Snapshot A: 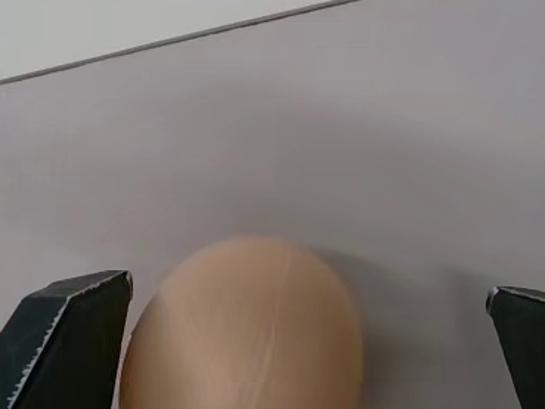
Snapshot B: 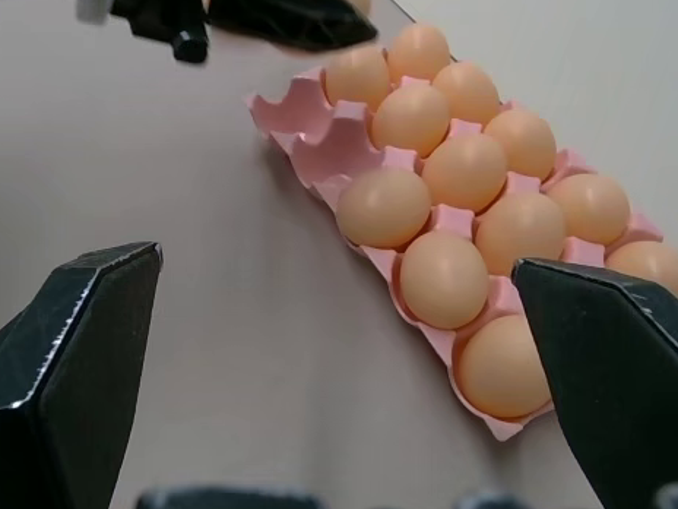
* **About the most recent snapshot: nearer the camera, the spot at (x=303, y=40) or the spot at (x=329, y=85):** the spot at (x=303, y=40)
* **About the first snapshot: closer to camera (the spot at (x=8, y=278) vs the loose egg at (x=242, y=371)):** the loose egg at (x=242, y=371)
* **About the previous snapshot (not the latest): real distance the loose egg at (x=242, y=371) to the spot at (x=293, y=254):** 2.0 cm
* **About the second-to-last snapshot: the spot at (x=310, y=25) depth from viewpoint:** 15.3 cm
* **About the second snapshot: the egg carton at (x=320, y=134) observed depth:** 32.9 cm
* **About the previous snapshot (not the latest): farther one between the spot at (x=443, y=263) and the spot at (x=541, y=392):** the spot at (x=443, y=263)
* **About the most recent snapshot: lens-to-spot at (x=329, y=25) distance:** 23.9 cm
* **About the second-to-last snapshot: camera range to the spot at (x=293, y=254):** 9.4 cm
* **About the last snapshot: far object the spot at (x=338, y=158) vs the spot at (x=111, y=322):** the spot at (x=338, y=158)
